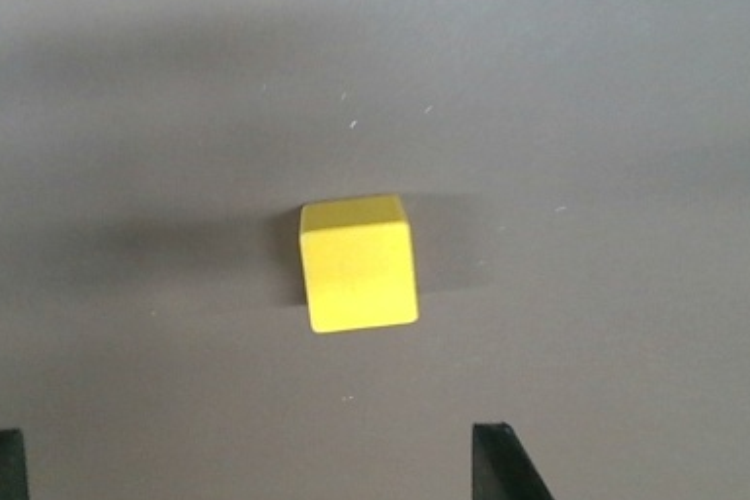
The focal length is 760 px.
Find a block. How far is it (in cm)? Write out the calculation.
Location: (358, 264)
Edge pixels: (350, 197), (365, 329)
Size in pixels = √((365 - 350)² + (329 - 197)²) = 133 px
Actual size ≈ 6.7 cm
Depth = focal length × actual size / size in pixels = 760 × 6.7 / 133 = 38.3 cm
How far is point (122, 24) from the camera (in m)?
0.38
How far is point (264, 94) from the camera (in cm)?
38.4
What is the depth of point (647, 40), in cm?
37.1
